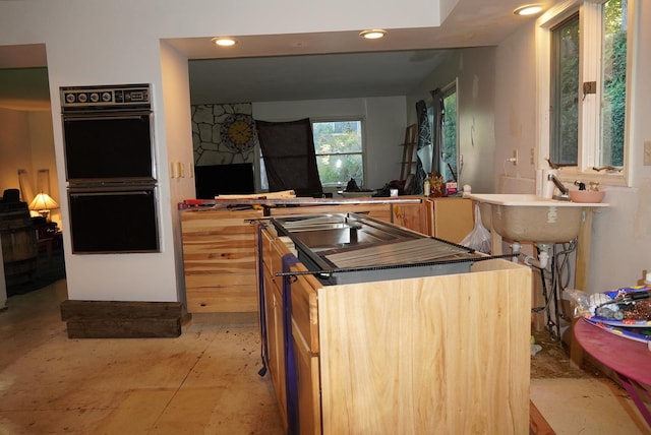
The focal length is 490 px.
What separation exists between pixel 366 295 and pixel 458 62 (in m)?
4.24

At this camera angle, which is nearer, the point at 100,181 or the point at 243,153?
the point at 100,181

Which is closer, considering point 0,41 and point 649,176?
point 649,176

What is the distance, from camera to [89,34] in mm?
3227

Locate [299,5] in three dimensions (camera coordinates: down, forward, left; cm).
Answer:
(-137, 314, 17)

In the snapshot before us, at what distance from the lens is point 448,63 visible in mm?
5258

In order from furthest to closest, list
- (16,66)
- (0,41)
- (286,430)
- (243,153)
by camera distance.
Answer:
(243,153) > (16,66) > (0,41) > (286,430)

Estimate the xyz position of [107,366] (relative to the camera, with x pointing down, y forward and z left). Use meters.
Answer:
(0.88, 2.88, 1.29)

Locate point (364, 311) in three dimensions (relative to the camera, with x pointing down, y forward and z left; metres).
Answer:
(0.23, 1.19, -0.10)

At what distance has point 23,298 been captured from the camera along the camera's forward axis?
4547mm

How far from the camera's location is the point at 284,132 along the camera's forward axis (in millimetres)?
8016

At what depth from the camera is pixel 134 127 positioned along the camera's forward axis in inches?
128

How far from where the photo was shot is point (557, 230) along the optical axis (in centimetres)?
242

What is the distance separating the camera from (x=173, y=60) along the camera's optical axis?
347 centimetres

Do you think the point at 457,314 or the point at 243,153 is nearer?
the point at 457,314

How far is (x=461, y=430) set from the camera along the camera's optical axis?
1.28 m

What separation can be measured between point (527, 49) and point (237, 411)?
2787 mm

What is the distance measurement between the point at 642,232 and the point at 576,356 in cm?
81

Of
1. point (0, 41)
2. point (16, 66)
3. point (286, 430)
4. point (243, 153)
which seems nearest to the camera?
point (286, 430)

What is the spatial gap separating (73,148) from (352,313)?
2813mm

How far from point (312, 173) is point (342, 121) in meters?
1.02

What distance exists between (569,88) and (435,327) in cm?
220

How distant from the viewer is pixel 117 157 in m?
3.27
